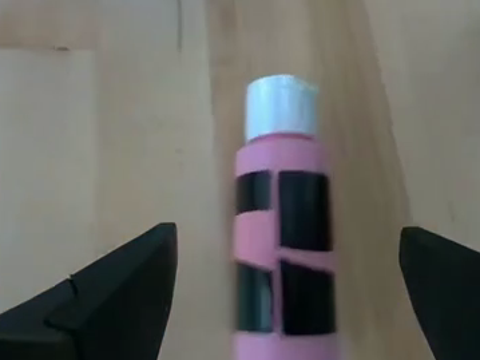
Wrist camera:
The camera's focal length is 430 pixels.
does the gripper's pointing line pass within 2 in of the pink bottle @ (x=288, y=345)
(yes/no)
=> Yes.
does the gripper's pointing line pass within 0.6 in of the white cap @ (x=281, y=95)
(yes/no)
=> No.
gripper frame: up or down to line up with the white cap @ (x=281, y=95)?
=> up
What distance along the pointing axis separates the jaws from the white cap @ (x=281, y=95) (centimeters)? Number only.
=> 5.4
